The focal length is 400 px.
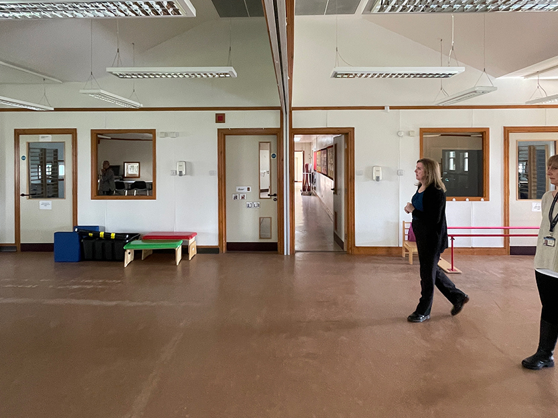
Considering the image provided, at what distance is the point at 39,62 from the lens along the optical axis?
629 cm

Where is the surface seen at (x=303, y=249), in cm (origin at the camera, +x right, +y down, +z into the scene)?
(49, 79, 791)

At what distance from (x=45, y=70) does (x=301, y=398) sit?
22.3 feet

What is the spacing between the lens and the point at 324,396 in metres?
2.54

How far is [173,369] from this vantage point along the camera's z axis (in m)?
2.92

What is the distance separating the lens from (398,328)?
370 centimetres

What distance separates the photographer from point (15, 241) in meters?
7.68

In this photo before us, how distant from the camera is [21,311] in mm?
4226

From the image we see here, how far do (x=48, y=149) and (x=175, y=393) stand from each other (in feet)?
22.1

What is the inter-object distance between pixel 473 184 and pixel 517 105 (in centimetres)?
156

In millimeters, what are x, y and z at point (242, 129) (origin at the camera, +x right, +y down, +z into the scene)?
(-678, -1467, 7421)

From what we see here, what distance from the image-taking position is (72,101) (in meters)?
7.49

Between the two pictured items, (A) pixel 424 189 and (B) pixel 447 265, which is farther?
(B) pixel 447 265

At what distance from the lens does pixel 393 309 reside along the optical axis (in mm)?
4260

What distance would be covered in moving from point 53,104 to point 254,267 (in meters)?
4.96

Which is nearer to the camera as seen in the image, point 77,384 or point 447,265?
point 77,384

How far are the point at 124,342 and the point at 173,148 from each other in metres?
4.66

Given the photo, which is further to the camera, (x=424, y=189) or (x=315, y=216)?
(x=315, y=216)

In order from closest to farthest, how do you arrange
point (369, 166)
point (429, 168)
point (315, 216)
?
point (429, 168), point (369, 166), point (315, 216)

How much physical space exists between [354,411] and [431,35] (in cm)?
611

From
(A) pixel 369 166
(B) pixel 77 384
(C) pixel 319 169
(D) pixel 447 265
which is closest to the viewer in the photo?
(B) pixel 77 384

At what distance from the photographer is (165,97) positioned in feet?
24.3

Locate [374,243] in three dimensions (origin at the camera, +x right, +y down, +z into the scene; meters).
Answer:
(1.74, 0.62, 7.34)
